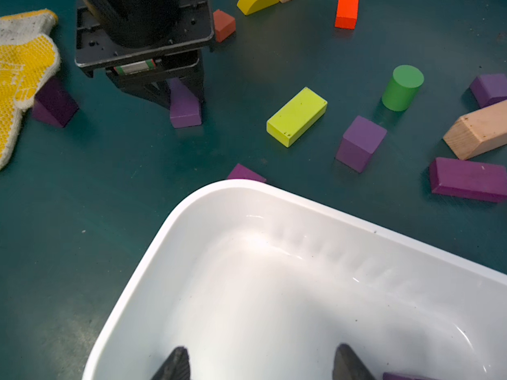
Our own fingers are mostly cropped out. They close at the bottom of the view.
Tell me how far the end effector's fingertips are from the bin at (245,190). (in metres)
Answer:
0.112
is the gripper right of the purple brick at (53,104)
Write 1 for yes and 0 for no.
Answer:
1
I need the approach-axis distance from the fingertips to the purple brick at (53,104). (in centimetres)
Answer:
23.1
